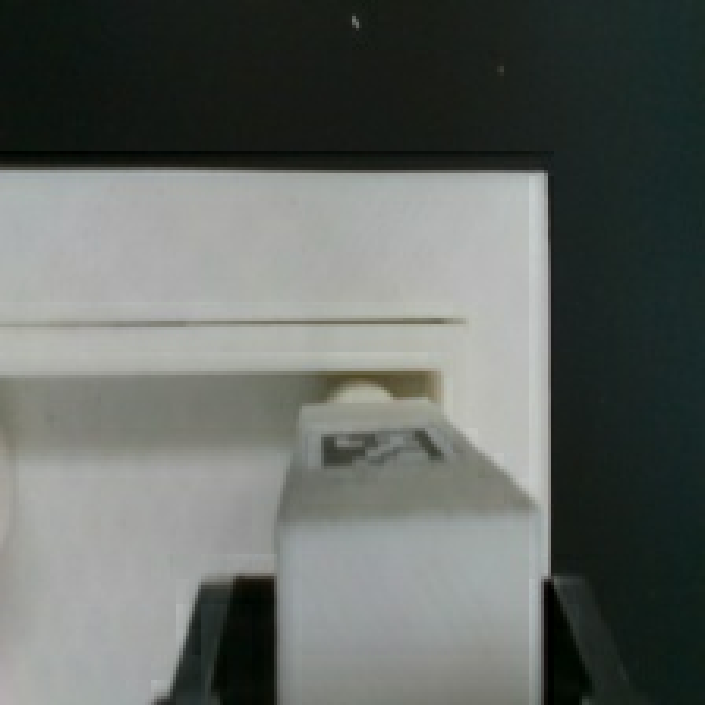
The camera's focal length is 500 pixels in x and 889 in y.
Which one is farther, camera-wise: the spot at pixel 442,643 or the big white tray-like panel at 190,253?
That would be the big white tray-like panel at 190,253.

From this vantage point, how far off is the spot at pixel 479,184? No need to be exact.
About 0.12 meters.

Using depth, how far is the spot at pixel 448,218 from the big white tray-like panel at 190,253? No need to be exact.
Just about 0.06 meters.

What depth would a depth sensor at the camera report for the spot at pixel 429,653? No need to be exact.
It's roughly 0.06 meters from the lens.

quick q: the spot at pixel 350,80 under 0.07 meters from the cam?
nope

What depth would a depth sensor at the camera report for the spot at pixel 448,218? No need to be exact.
Roughly 0.12 meters.

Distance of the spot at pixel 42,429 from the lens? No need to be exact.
Estimated at 0.14 meters.

